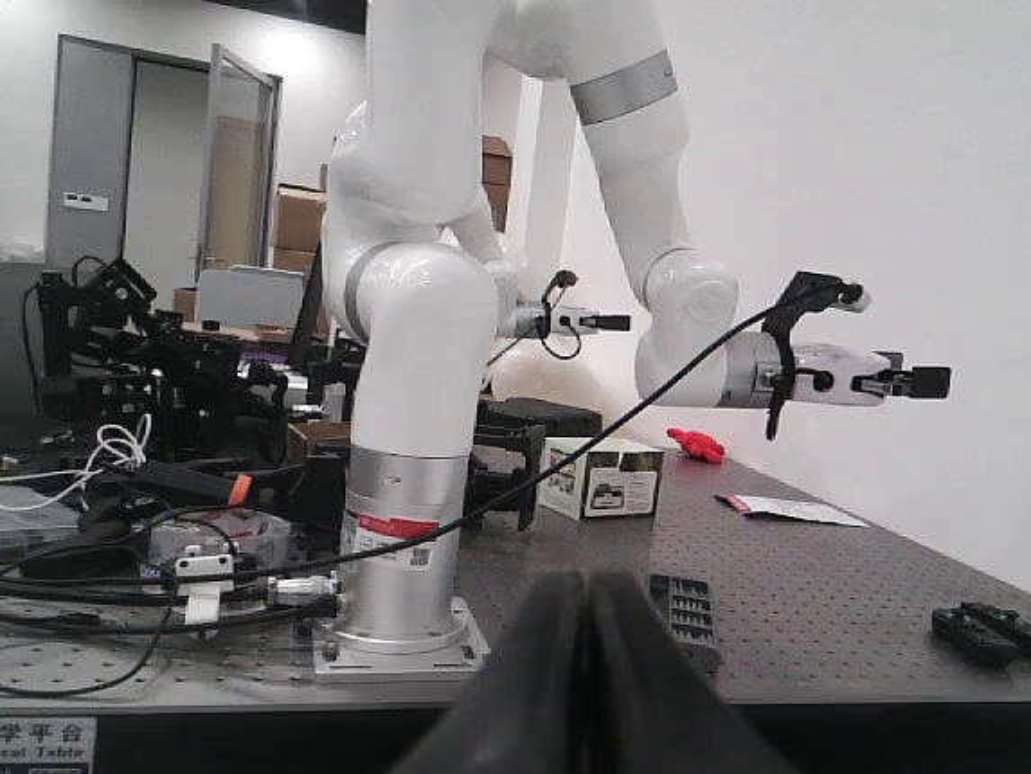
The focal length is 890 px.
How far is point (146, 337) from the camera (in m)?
1.100
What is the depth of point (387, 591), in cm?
68.1
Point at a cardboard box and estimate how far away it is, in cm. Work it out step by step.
Location: (301, 207)
Edges: (294, 249), (303, 190)
Span in pixels = sqrt((303 - 294)**2 + (249 - 190)**2) = 60 px
Physical span ~ 28.7 cm
Depth = focal length * physical span / span in pixels = 890 * 28.7 / 60 = 425.7 cm
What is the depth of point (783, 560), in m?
1.128
